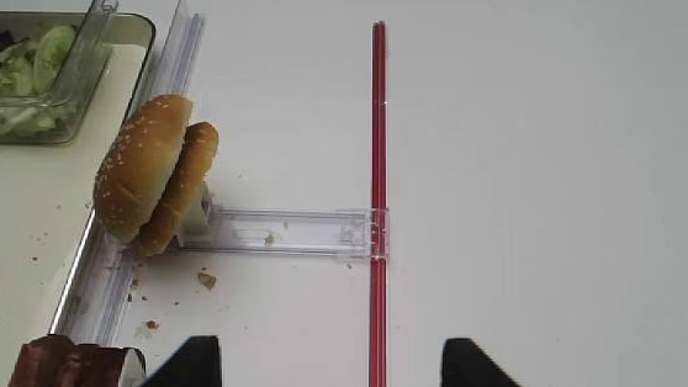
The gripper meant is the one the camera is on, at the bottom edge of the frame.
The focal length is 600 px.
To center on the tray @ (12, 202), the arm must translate left.
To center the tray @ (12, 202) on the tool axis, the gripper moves 21.7 cm left and 6.9 cm down.
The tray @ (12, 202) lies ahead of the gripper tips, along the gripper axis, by 29.2 cm.
